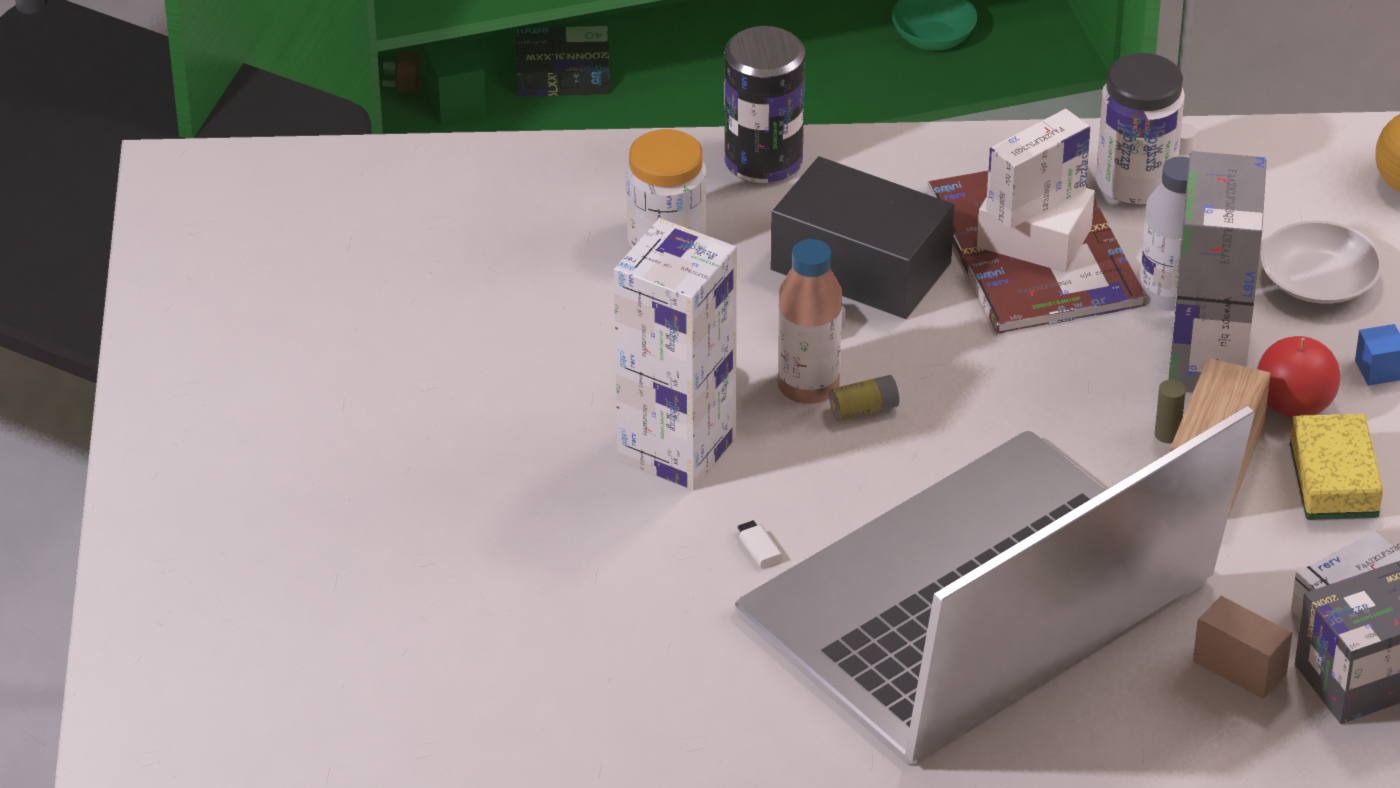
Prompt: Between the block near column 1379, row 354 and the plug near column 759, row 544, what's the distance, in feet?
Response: 1.7

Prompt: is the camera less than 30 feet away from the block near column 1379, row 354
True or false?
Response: true

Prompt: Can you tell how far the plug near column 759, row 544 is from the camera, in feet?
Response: 10.6

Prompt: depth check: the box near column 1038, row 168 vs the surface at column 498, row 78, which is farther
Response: surface at column 498, row 78

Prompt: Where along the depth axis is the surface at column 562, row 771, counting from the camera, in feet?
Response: 10.1

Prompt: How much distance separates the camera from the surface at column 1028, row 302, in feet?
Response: 11.2

